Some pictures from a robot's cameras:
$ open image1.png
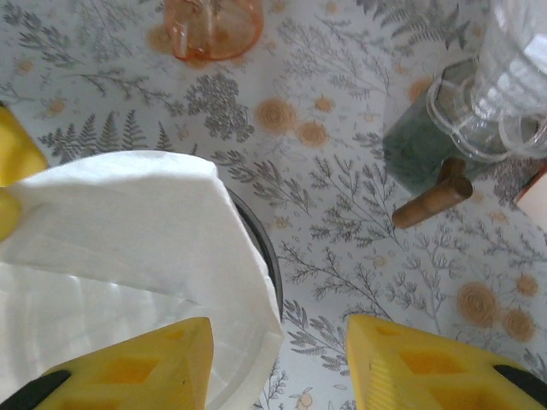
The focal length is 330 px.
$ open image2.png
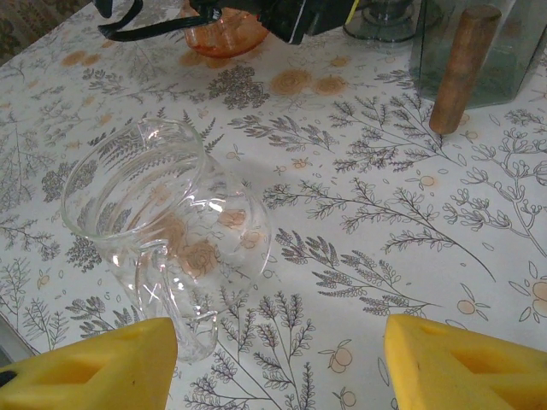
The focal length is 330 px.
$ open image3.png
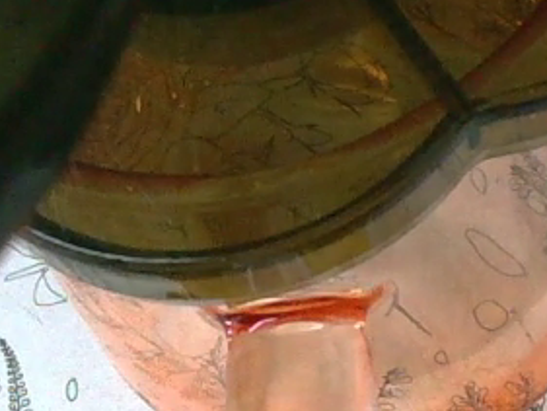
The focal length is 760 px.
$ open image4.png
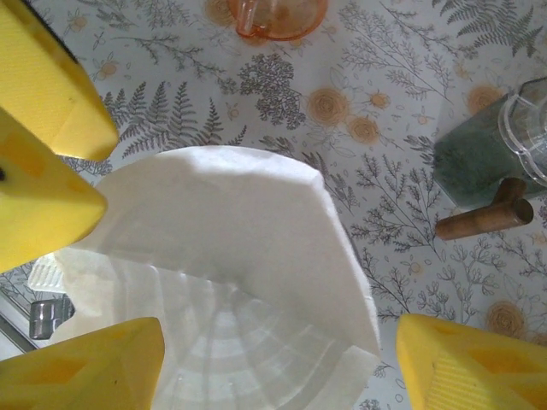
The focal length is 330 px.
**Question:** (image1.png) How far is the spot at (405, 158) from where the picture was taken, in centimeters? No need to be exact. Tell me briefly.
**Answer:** Its depth is about 31 cm.

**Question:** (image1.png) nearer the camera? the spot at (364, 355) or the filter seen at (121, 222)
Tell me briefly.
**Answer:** The spot at (364, 355), by the look of it.

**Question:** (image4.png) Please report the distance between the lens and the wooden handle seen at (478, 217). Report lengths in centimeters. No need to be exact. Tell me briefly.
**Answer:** About 25 cm.

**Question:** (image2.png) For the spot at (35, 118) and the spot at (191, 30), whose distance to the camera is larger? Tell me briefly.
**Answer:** The spot at (35, 118) is farther.

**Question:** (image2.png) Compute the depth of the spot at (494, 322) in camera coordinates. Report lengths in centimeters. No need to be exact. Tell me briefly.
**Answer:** The spot at (494, 322) sits about 18 cm away.

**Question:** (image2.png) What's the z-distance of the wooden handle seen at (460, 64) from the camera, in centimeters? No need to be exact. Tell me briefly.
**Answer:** Somewhere near 20 cm.

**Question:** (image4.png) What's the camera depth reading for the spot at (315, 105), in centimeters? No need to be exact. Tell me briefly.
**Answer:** I'd estimate 33 cm.

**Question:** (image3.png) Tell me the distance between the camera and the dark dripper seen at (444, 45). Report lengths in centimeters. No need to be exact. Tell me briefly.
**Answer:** 6 cm or so.

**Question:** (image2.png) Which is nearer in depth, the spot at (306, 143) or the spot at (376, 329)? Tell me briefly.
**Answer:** The closer one is the spot at (376, 329).

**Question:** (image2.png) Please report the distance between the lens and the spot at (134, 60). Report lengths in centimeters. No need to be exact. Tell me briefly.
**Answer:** Around 44 cm.

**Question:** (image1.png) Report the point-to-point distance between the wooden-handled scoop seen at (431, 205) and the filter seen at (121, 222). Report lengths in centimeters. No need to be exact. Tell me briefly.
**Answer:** Estimated: 21 cm.

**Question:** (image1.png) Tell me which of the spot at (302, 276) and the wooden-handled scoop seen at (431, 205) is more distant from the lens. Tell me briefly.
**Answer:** The spot at (302, 276), by depth.

